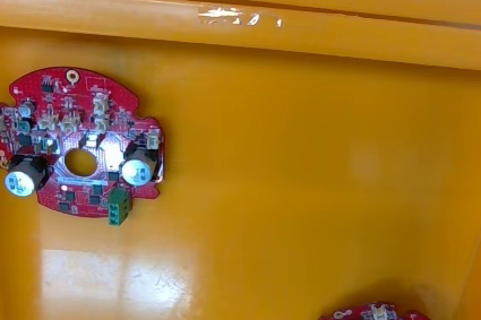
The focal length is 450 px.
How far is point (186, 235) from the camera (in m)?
0.27
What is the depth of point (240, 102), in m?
0.24
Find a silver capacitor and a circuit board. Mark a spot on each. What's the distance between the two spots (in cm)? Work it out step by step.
Silver capacitor: pixel (138, 167), depth ≈ 22.6 cm
Circuit board: pixel (35, 143), depth ≈ 23.6 cm
Difference in the image plane ≈ 5.9 cm
Depth difference = 23.6 - 22.6 = 1.0 cm
Total distance = √(difference in the image plane² + depth difference²) = √(5.9² + 1.0²) = 6.0 cm
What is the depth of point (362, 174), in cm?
25.8
